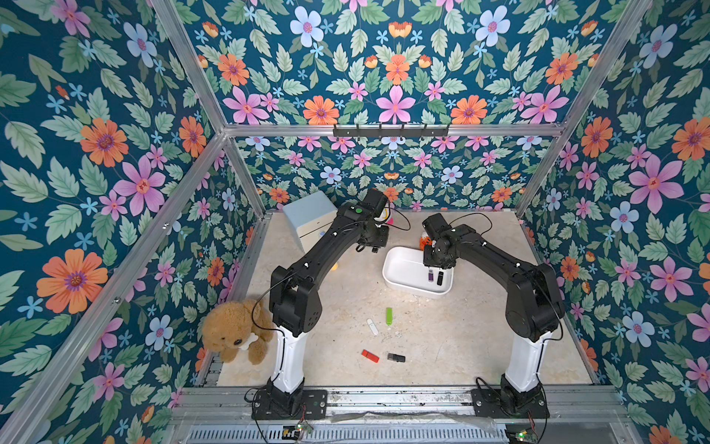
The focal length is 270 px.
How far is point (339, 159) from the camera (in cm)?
106.4
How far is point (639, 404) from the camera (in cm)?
71.1
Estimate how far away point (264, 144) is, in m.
1.01
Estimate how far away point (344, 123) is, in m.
0.95
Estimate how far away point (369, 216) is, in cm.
64.6
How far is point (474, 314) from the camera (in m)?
0.93
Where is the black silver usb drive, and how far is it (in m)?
(393, 357), 0.832 m
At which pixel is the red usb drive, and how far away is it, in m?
(372, 357), 0.836 m
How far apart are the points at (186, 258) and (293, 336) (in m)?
0.49
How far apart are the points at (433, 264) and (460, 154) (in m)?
0.48
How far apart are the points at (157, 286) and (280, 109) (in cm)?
64.4
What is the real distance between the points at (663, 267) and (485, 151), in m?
0.62
